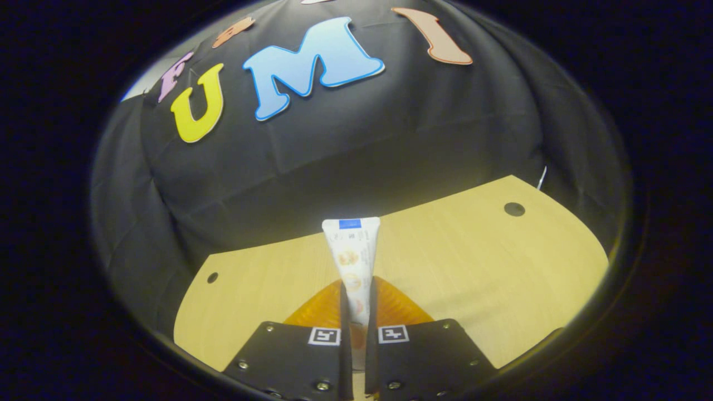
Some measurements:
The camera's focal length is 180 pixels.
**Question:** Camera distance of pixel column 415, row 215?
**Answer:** about 42 cm

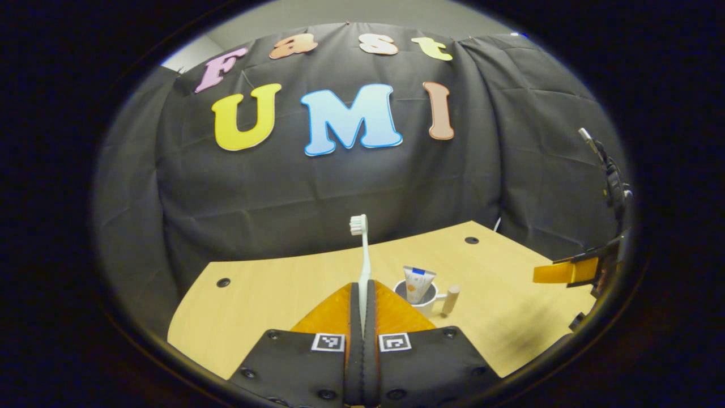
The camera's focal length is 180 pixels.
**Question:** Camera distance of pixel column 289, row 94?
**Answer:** about 61 cm

